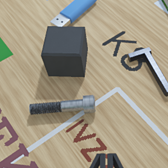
Okay, how far behind the cube @ (65, 51) does the plug @ (74, 9) sit? I need it in centimeters.
Answer:
4.8
Range to the spot at (114, 54)? I need it in centimeters.
Answer:
21.6
What's the distance from my viewpoint to the hex key @ (153, 68)? I need it in centimeters.
Answer:
19.8
Is the spot at (70, 147) nearer the camera than the spot at (117, 51), or is it the reverse?
Answer:
spot at (70, 147)
